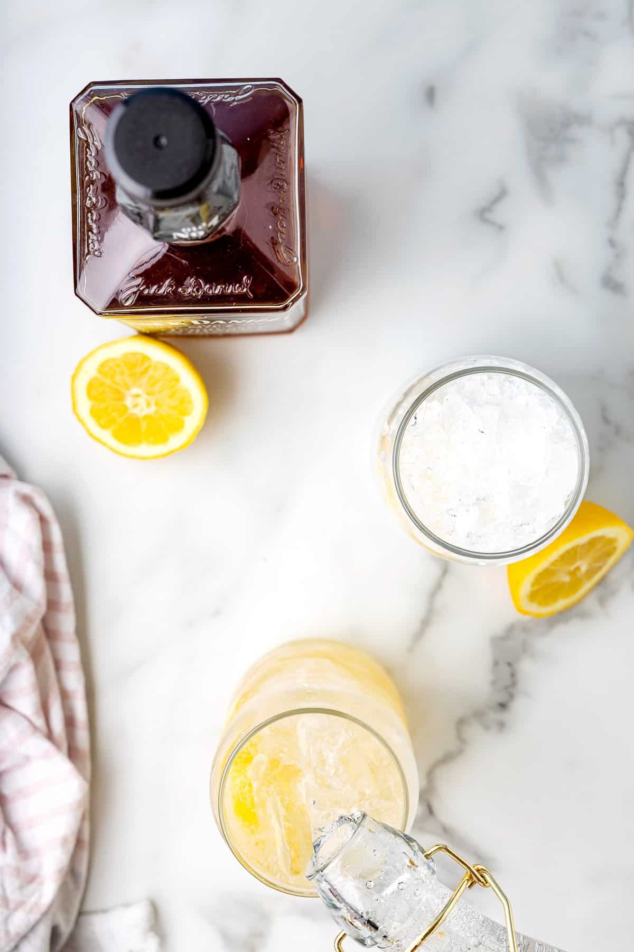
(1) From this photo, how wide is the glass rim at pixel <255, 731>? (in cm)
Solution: 7.9 centimetres
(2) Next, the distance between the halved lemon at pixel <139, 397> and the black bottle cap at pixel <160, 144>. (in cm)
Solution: 16.8 centimetres
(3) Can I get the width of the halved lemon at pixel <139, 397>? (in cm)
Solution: 5.5 centimetres
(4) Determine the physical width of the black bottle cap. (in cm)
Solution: 3.2 centimetres
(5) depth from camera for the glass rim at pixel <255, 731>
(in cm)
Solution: 44.5 centimetres
